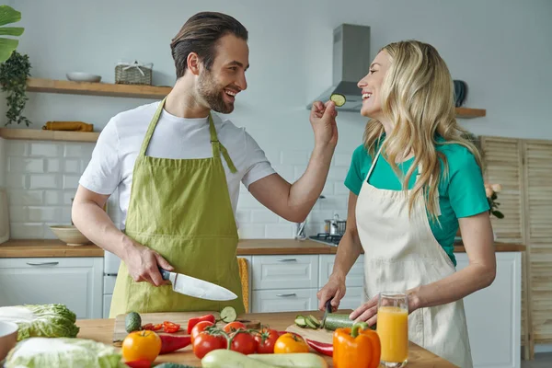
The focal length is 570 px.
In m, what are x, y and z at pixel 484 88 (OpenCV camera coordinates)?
(1.85, -0.84, 5.05)

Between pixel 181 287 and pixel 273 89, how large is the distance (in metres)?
3.00

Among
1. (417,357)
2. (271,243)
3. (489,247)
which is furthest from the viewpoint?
(271,243)

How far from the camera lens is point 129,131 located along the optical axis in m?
2.05

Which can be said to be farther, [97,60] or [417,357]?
[97,60]

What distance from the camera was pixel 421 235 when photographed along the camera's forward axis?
6.25 feet

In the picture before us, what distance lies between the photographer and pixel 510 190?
16.3 ft

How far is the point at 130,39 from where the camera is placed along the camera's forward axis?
4.28 metres

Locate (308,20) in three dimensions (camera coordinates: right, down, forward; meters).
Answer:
(0.27, -1.33, 4.64)

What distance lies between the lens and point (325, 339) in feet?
5.23

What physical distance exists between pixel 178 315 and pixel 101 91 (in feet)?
8.37

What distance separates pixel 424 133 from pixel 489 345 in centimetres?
278

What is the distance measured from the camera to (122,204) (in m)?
2.07

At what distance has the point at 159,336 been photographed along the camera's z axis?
1.42m

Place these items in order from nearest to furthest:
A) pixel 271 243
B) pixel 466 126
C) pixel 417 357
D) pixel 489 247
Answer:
pixel 417 357
pixel 489 247
pixel 271 243
pixel 466 126

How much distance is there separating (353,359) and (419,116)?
95 centimetres

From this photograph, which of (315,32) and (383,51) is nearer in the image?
(383,51)

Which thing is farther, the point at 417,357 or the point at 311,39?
the point at 311,39

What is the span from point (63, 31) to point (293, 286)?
2.47 m

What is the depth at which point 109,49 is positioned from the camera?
423 centimetres

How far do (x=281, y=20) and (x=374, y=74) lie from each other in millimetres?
2719

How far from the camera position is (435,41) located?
16.2ft

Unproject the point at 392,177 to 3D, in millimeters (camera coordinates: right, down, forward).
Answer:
(415, -25, 2031)
